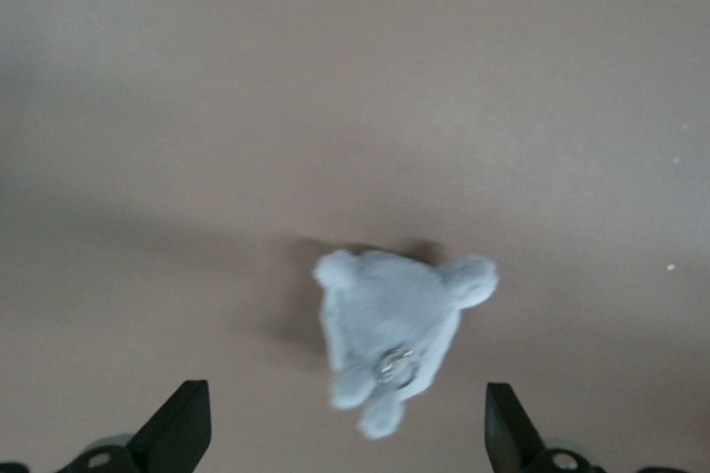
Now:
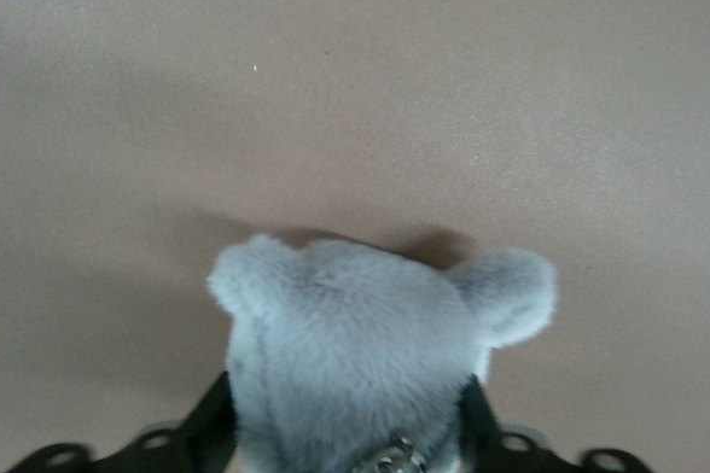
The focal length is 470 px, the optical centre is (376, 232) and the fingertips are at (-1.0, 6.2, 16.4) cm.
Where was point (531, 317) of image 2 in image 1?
[480, 292]
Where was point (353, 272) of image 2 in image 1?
[384, 267]
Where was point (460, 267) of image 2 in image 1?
[442, 266]
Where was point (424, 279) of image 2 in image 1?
[422, 271]
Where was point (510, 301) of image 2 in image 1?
[468, 282]
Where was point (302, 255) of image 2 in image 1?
[359, 259]
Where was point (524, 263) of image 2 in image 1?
[477, 262]
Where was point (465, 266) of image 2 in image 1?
[445, 265]
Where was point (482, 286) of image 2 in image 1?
[453, 275]
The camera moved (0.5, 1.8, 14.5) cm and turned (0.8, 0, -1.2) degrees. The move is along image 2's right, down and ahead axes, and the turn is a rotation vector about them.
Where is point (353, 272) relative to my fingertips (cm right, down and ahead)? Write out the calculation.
Same point in image 1: (384, 267)
Lens distortion: small, but the point shifts too little to triangulate reliably
Depth ≈ 14.5 cm
Right of the camera = (x - centre x) * depth / focal length = (353 - 376) * 14.5 / 470 = -0.7 cm
Down from the camera = (y - centre y) * depth / focal length = (272 - 232) * 14.5 / 470 = 1.2 cm
Offset = (right, down, depth) - fingertips = (-0.7, 1.2, 14.5) - (-1.0, 6.2, 16.4) = (0.3, -5.0, -1.9) cm
Between the fingers? no
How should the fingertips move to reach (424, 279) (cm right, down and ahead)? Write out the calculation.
Same point in image 1: (422, 271)
Lens distortion: too large to triangulate
Depth ≈ 14.8 cm
Right of the camera = (x - centre x) * depth / focal length = (424 - 376) * 14.8 / 470 = 1.5 cm
Down from the camera = (y - centre y) * depth / focal length = (279 - 232) * 14.8 / 470 = 1.5 cm
Offset = (right, down, depth) - fingertips = (1.5, 1.5, 14.8) - (-1.0, 6.2, 16.4) = (2.5, -4.7, -1.6) cm
Between the fingers? no
